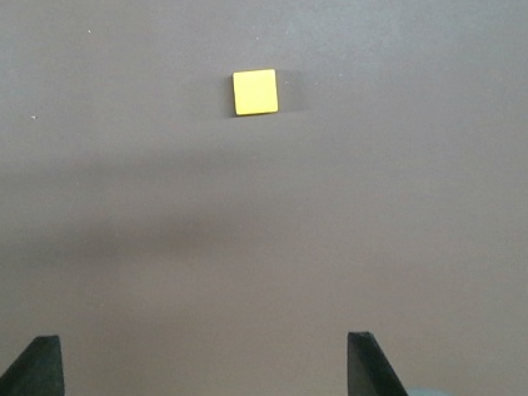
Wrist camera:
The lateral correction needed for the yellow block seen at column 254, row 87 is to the right.
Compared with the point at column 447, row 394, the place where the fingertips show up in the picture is higher.
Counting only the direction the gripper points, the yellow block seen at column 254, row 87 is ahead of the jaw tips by 43.3 cm.
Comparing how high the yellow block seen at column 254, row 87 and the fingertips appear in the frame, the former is higher.
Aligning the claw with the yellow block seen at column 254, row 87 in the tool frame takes 3.6 cm right and 10.4 cm up.
